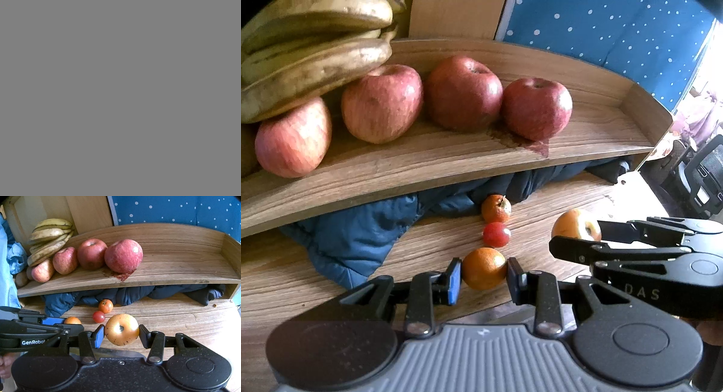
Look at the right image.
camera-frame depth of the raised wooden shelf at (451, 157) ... 171 mm
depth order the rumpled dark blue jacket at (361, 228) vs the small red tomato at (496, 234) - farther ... the small red tomato
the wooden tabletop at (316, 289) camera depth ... 145 mm
